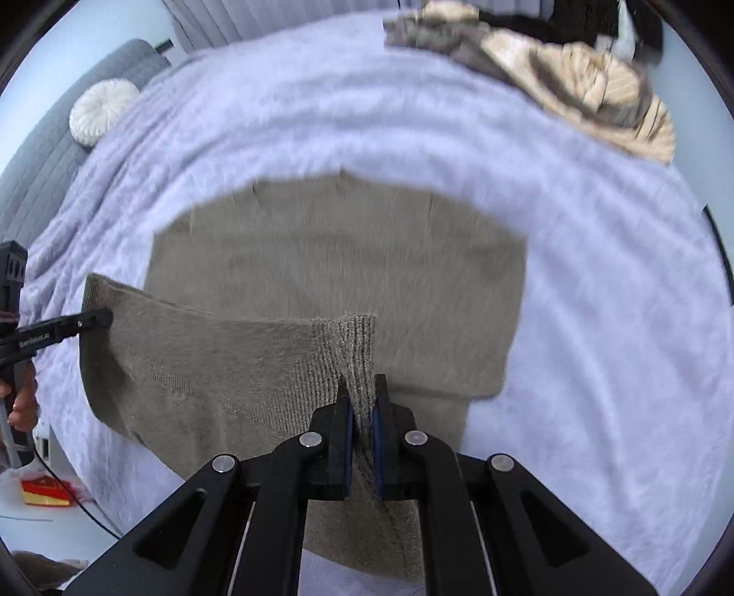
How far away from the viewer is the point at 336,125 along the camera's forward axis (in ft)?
1.167

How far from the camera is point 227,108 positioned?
51.1 cm

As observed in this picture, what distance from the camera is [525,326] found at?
0.216 meters

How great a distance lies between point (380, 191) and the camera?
0.954 ft

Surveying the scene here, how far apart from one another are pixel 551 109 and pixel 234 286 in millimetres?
521

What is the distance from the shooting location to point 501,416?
0.648 ft

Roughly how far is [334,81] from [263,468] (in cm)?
60.2

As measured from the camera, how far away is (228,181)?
371mm

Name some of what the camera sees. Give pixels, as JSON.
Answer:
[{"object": "round white cushion", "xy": [103, 110]}]

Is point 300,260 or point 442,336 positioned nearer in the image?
point 442,336

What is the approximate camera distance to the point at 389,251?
0.269 metres

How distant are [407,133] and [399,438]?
1.192 feet

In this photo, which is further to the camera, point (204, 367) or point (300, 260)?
point (300, 260)

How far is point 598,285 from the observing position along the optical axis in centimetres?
20.3

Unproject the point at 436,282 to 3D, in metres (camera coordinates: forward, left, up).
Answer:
(0.248, -0.072, 0.026)

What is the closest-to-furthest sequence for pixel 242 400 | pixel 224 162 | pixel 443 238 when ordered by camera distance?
pixel 242 400, pixel 443 238, pixel 224 162

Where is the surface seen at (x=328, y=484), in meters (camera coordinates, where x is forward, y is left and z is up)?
(0.063, 0.007, -0.045)

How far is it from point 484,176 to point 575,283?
147mm
